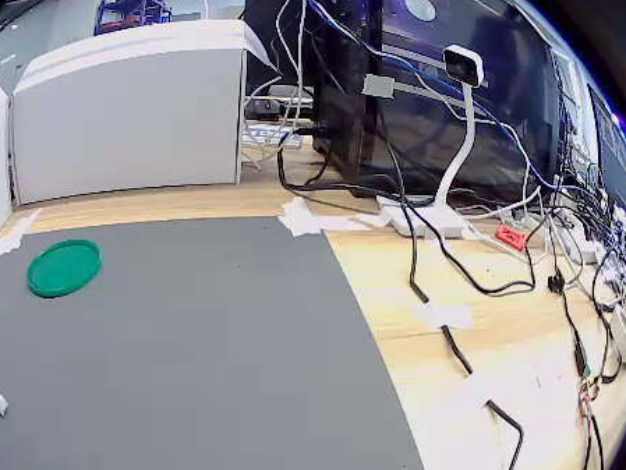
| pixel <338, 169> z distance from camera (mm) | 568 |
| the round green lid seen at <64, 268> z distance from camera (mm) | 306 |
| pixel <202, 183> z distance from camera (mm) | 494 |
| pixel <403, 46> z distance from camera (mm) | 418 |
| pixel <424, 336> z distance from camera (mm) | 290 |
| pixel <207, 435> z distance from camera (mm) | 194 |
